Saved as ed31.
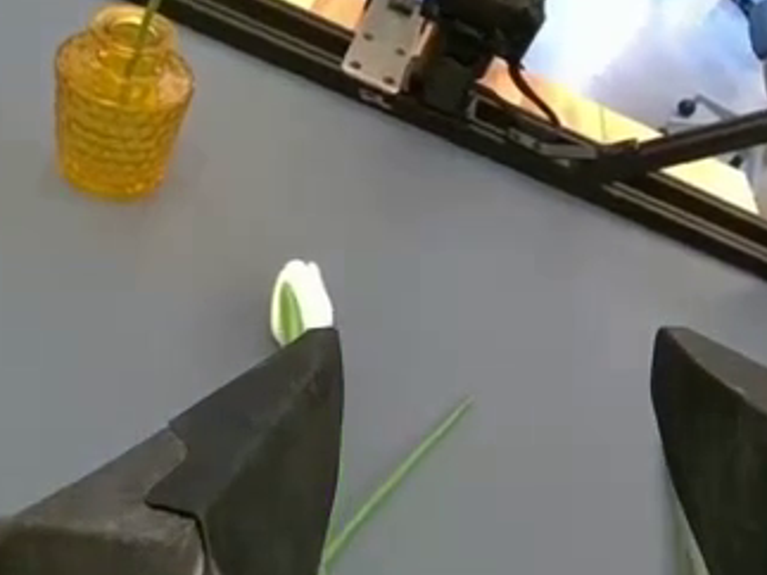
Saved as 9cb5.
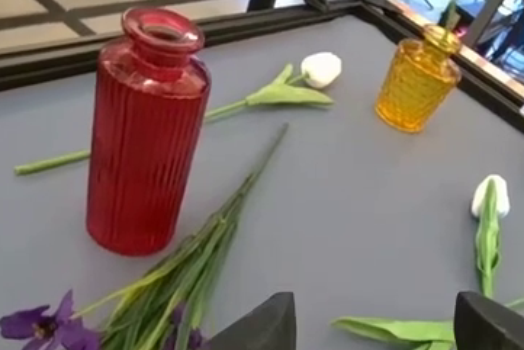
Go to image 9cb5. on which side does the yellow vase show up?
right
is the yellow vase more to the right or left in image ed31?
left
